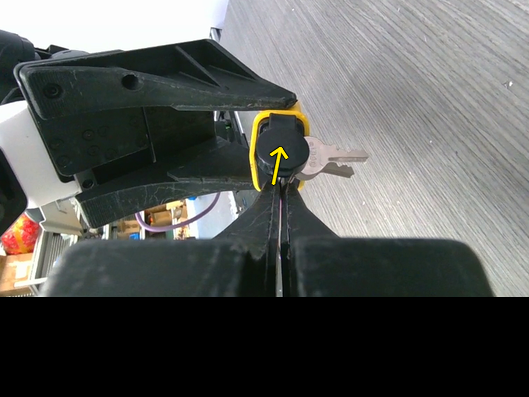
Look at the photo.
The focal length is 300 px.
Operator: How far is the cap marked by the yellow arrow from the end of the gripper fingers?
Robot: 0.032 m.
